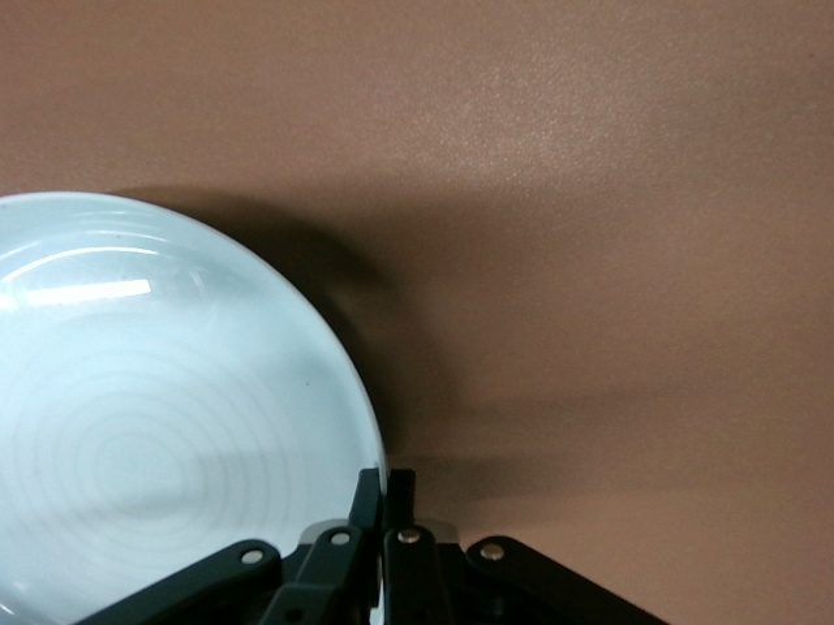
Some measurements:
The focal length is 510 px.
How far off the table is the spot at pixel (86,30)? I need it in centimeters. 0.0 cm
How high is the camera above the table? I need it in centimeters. 14.9 cm
